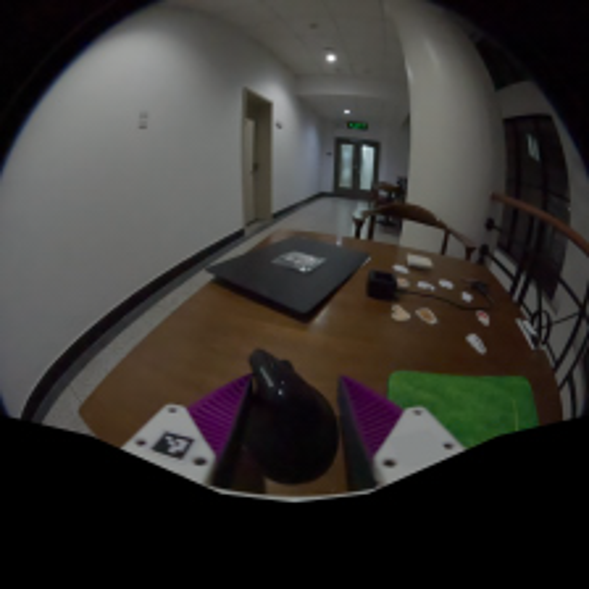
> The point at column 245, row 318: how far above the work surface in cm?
0.0 centimetres
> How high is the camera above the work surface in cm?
19.8 centimetres
